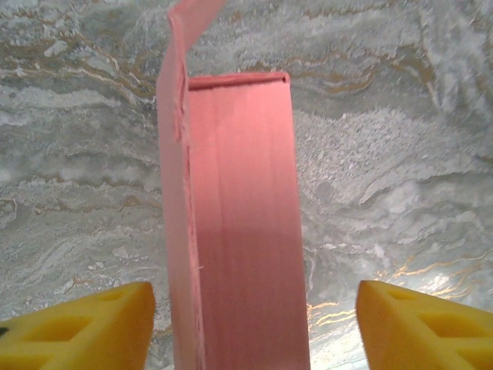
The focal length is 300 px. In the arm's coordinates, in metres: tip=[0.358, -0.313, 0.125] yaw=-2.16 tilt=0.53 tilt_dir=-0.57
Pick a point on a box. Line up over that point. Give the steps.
Box: pixel (243, 232)
Spot straight below the gripper: (256, 253)
Gap right in the image ≈ -0.003 m
Gap up in the image ≈ 0.021 m
Image right, in the arm's axes = (cos(yaw), sin(yaw)) = (cos(-2.16), sin(-2.16)) = (-0.556, -0.831)
Image up, in the arm's axes = (-sin(yaw), cos(yaw)) = (0.831, -0.556)
Move = gap right × image right + gap up × image up = -0.003 × (-0.556, -0.831) + 0.021 × (0.831, -0.556) = (0.019, -0.009) m
New position = tip + move = (0.358, -0.313) + (0.019, -0.009) = (0.377, -0.322) m
Distance to move = √(0.019² + (-0.009)²) = 0.021 m
Lined up before moving (within 0.02 m)? 0.021 ≥ 0.02, so no
